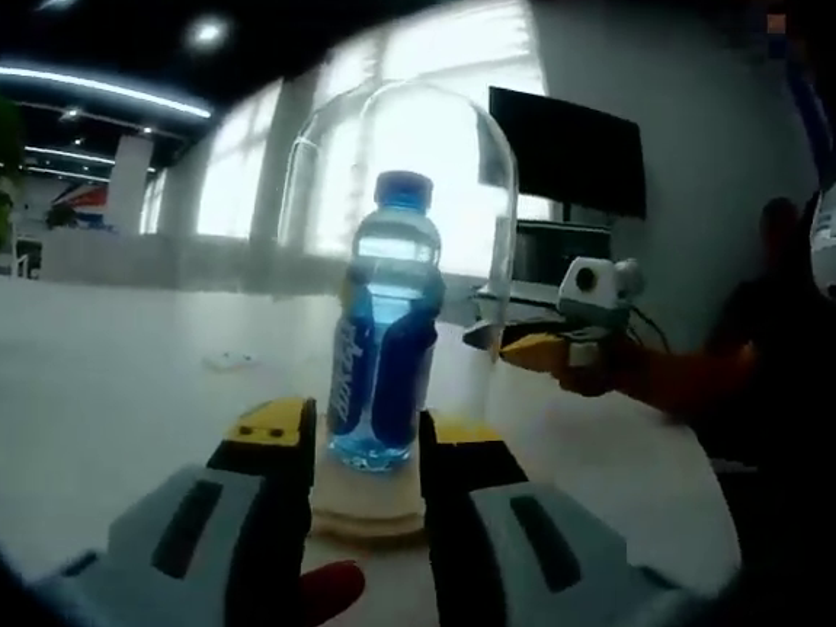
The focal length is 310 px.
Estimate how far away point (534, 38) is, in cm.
115.8
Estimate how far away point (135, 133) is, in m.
3.387
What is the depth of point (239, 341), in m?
0.498
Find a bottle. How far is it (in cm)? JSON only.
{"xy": [394, 287], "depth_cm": 18.1}
